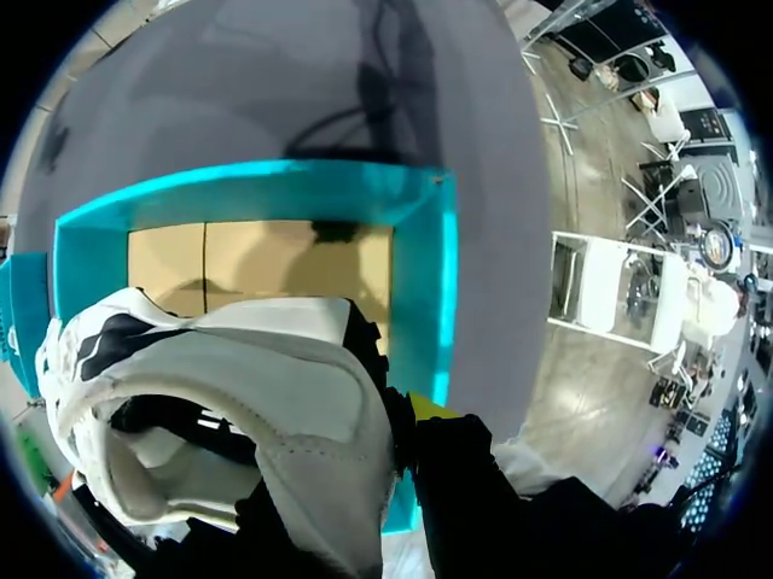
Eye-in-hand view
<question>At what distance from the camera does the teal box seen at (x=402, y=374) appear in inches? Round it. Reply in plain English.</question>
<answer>That's 9 inches.</answer>
